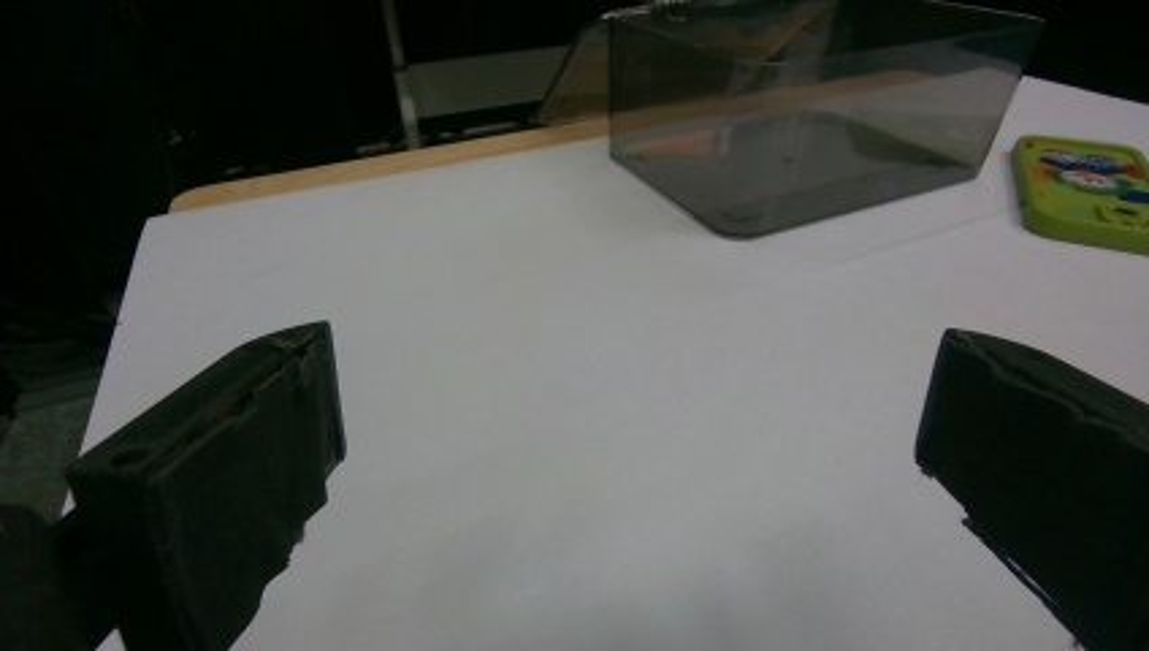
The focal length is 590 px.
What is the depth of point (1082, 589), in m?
0.063
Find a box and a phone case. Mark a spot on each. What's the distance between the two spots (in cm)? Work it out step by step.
Box: at (803, 109), depth: about 30.7 cm
Phone case: at (1082, 185), depth: about 37.2 cm
Offset across the image: about 20.5 cm
Depth offset = 37.2 - 30.7 = 6.5 cm
Straight-line distance = sqrt(offset across the image^2 + depth offset^2) = sqrt(20.5^2 + 6.5^2) = 21.5 cm
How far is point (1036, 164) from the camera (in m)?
0.401
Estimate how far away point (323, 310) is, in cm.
29.7
